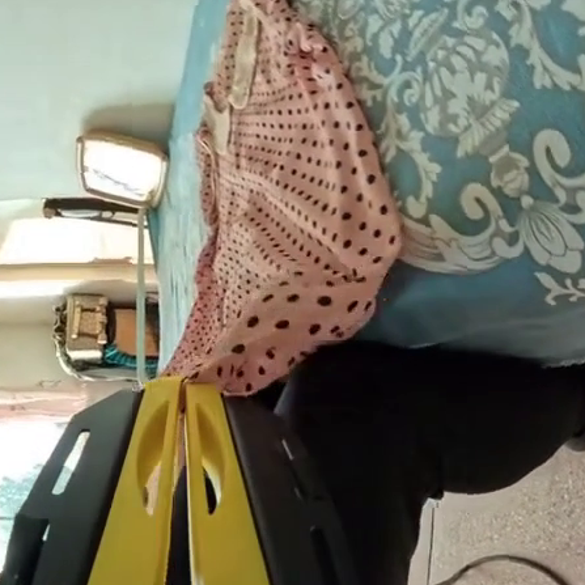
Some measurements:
[request] Looking at this photo, would you say the spot at x=486, y=287 is nearer to the camera than the spot at x=77, y=388?
[reply] Yes.
[request] The spot at x=299, y=80 further away than the spot at x=416, y=288?
[reply] Yes.
[request] The spot at x=336, y=132 is how far from the camera? (in millimetres)
[reply] 333 millimeters.
[request] camera to the spot at x=166, y=296 longer than camera to the spot at x=107, y=241?
[reply] No.
[request] If I drew a straight line from the spot at x=107, y=241 to the spot at x=416, y=288, how long would it be? (in millimetres)
[reply] 2571 millimeters.
[request] The spot at x=299, y=80 and the spot at x=166, y=296: distance? (in millimetres)
[reply] 1184 millimeters.
